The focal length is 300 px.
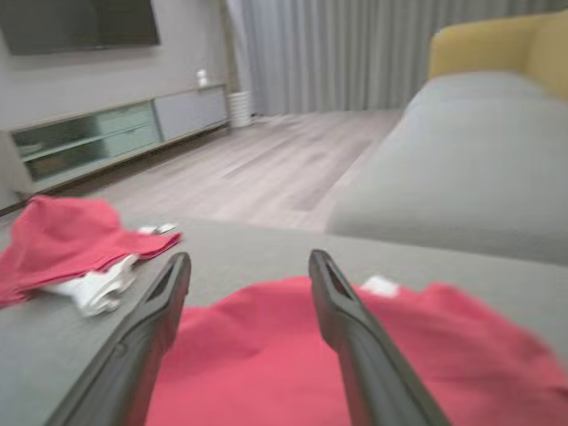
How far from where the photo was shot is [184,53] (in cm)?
287.5

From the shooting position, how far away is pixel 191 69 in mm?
2969

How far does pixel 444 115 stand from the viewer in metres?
1.00

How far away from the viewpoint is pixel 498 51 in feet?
7.15

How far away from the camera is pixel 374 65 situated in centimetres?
334.6

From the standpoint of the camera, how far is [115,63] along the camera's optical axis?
2237mm

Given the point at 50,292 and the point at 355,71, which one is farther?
the point at 355,71

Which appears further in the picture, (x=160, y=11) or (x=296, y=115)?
(x=296, y=115)

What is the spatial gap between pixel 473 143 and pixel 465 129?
5.08 inches

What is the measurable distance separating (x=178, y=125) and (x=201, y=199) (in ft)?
3.87

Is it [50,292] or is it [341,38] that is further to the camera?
[341,38]

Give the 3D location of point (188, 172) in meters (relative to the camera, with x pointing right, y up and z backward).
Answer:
(-0.670, 0.287, -2.064)

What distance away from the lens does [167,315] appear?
7.9 centimetres

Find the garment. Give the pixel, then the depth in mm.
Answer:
(251, 358), 176 mm

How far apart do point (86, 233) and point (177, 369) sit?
0.27m

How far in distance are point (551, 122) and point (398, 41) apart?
281.2 cm

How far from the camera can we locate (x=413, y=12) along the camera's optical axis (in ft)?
9.97

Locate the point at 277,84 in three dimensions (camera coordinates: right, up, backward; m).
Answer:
(-0.095, 1.585, -3.838)
